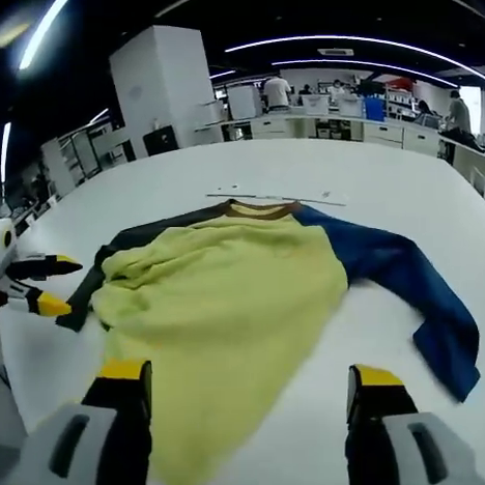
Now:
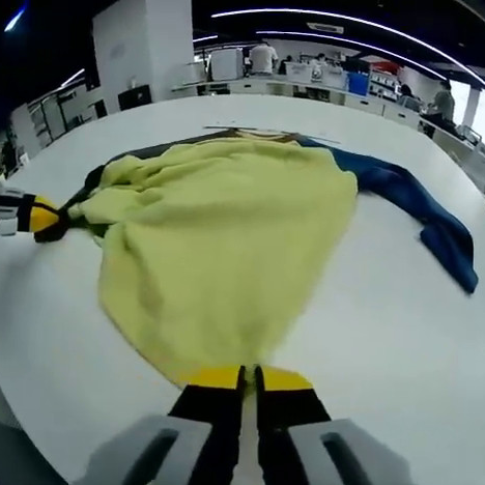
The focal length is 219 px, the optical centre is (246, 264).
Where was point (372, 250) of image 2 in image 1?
[341, 370]
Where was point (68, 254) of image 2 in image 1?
[78, 341]
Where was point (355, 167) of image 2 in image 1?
[349, 251]
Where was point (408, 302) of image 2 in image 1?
hidden
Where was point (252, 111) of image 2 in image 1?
[260, 166]
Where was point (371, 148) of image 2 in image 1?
[380, 205]
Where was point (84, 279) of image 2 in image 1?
[89, 369]
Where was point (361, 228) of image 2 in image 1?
[336, 342]
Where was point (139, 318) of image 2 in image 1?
hidden
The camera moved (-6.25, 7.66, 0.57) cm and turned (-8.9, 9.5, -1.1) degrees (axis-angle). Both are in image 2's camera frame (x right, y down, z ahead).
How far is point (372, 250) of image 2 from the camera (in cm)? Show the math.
Match in image 1: (341, 370)
Lens distortion: too large to triangulate
Estimated depth ≈ 17.2 cm
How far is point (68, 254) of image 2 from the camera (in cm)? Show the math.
Match in image 1: (78, 341)
Lens distortion: too large to triangulate
Estimated depth ≈ 18.1 cm
